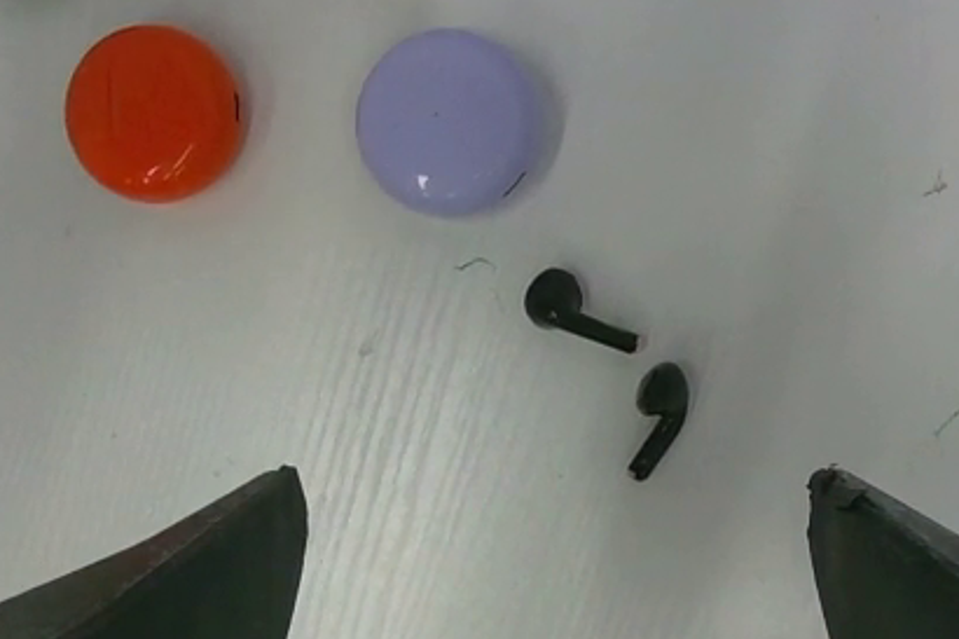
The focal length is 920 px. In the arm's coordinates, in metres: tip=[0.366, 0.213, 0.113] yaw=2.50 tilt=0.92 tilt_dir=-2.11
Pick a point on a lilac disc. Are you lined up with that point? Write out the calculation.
Lilac disc: at (450, 106)
Spot straight below the gripper: (609, 455)
Offset right in the picture ≈ -0.038 m
Offset up in the picture ≈ 0.090 m
Picture right, in the arm's axes = (cos(yaw), sin(yaw)) = (cos(2.50), sin(2.50)) = (-0.801, 0.598)
Picture up, in the arm's axes = (-sin(yaw), cos(yaw)) = (-0.598, -0.801)
Move = offset right × picture right + offset up × picture up = -0.038 × (-0.801, 0.598) + 0.090 × (-0.598, -0.801) = (-0.023, -0.095) m
Goal = tip + move = (0.366, 0.213) + (-0.023, -0.095) = (0.343, 0.118) m
Length of the move = √((-0.023)² + (-0.095)²) = 0.098 m
Lined up (within 0.02 m)? 0.098 ≥ 0.02, so no
